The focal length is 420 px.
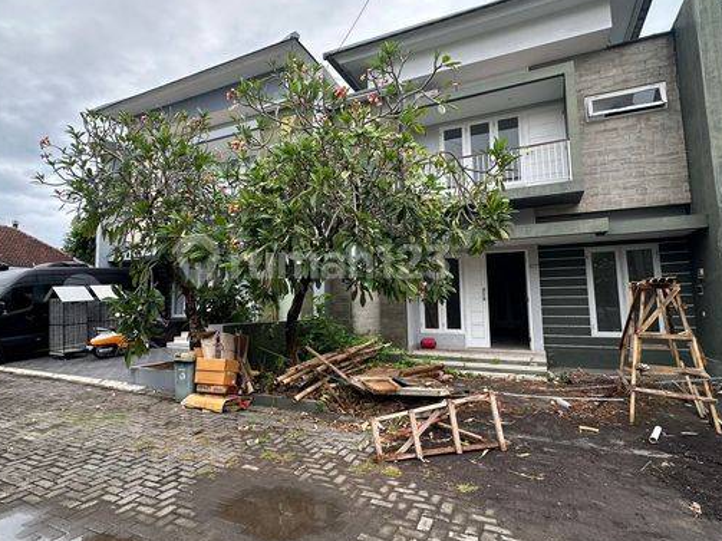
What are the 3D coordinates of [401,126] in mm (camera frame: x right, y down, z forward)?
(587, -2269, 6681)

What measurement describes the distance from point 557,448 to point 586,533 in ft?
5.91

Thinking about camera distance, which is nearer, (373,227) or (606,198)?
(373,227)

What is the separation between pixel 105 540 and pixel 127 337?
4.37 meters

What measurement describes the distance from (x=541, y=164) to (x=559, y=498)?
771cm

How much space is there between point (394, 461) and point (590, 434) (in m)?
2.54

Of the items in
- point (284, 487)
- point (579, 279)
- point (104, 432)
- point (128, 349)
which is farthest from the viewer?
point (579, 279)

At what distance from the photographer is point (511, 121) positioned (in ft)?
34.4

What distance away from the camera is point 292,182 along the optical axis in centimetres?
581

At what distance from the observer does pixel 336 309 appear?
410 inches

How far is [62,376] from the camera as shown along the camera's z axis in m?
8.11

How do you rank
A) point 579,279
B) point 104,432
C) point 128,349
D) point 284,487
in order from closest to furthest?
point 284,487 → point 104,432 → point 128,349 → point 579,279

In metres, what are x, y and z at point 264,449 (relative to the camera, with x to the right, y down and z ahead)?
(-1.09, 1.97, 4.59)

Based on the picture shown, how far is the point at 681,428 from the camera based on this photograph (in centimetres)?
552

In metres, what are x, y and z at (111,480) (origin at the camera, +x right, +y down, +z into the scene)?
(-2.30, 1.92, 3.65)

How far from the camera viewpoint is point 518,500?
3.59 meters

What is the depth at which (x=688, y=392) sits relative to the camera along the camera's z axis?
6.25 meters

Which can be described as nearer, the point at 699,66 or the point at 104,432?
the point at 104,432

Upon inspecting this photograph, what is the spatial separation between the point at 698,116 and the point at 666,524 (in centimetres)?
771

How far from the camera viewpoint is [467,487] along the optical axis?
3781 mm

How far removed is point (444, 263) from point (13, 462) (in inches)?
221

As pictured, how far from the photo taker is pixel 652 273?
9361 millimetres

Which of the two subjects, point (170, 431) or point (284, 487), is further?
point (170, 431)
